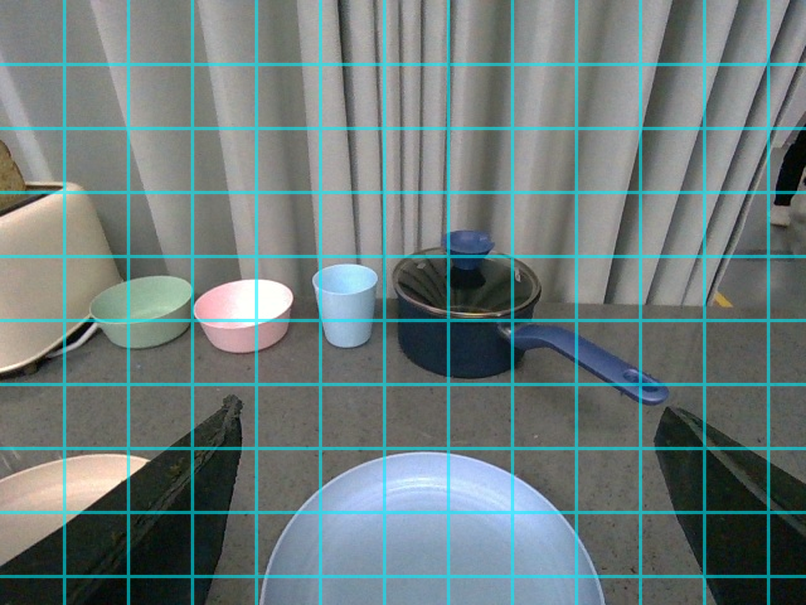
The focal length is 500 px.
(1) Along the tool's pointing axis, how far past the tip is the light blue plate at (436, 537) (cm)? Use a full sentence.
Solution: In the gripper's forward direction, the gap from the tips to the light blue plate at (436, 537) measures 16.3 cm.
